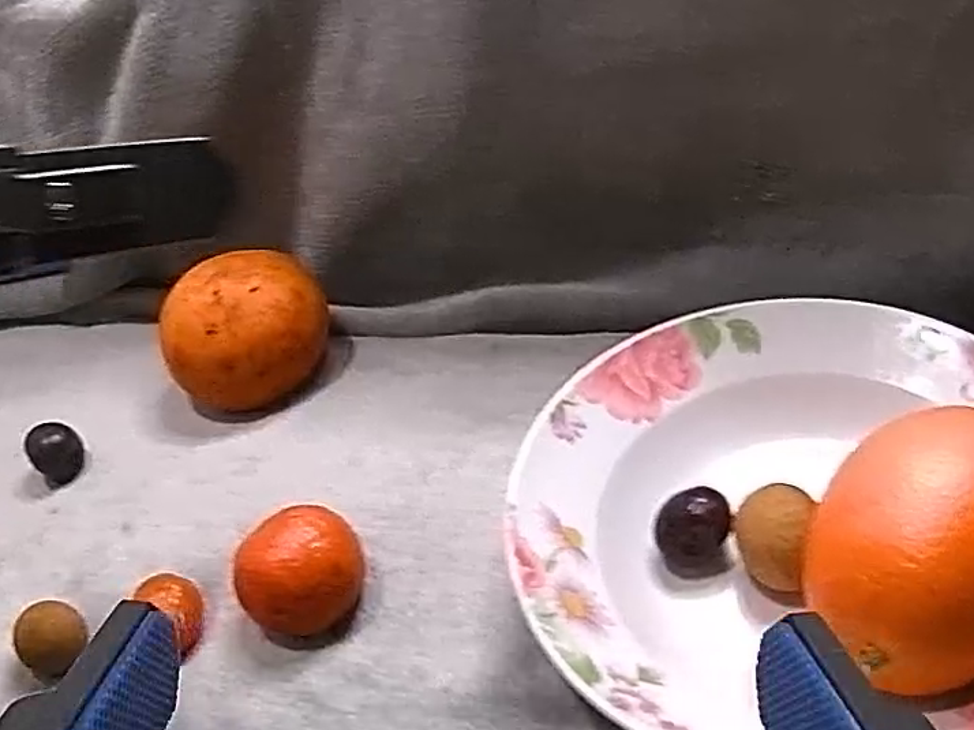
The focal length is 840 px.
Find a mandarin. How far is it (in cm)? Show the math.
Pixel: (300, 569)
Opposite edges: (254, 527), (351, 623)
Apparent span = √((351 - 254)² + (623 - 527)²) = 136 px
True span ≈ 4.0 cm
Depth = focal length × true span / apparent span = 840 × 4.0 / 136 = 24.7 cm
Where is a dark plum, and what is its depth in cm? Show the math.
Pixel: (692, 528)
Opposite edges: (692, 487), (692, 579)
Apparent span = 579 - 487 = 92 px
True span ≈ 2.6 cm
Depth = focal length × true span / apparent span = 840 × 2.6 / 92 = 23.7 cm
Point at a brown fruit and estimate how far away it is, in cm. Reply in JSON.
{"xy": [48, 633], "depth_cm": 24.2}
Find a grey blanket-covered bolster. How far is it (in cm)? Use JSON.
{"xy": [730, 51], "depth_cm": 26.2}
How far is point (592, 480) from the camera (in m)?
0.249
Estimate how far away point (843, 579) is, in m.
0.171
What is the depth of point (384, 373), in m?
0.346
